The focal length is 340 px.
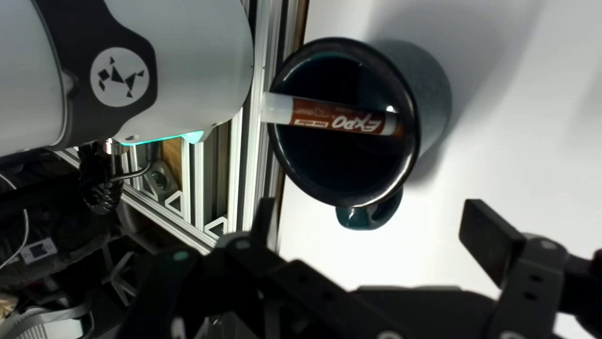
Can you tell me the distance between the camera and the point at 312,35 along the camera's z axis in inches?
11.55

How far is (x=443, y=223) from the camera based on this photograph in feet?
0.928

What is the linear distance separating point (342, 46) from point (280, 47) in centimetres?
11.6

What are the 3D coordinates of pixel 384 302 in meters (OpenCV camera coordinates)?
(0.021, 0.034, 0.090)

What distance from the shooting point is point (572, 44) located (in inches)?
7.94

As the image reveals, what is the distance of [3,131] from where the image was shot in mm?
186

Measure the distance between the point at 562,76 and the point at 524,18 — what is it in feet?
0.138

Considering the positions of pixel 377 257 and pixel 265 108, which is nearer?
pixel 265 108

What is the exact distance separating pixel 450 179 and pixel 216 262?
0.694 ft

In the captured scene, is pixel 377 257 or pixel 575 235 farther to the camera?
pixel 377 257

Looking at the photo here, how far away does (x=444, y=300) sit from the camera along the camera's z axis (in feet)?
0.301

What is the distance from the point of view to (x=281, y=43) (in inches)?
11.32

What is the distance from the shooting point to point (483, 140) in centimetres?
24.5

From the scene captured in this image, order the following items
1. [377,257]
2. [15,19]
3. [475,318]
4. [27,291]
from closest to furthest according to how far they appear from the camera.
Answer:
[475,318] < [15,19] < [377,257] < [27,291]

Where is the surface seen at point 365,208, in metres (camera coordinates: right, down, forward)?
(0.042, 0.025, 0.232)

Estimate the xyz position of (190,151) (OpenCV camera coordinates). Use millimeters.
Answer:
(-125, -21, 380)

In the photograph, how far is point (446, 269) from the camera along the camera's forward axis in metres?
0.295

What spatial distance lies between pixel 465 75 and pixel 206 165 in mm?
266

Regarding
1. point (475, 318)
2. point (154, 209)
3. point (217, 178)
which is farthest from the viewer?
point (154, 209)

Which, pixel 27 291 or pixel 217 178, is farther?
pixel 27 291

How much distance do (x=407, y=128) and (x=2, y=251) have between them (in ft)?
4.323

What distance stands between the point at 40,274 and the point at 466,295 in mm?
1454

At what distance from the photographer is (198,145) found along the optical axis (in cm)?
36.8
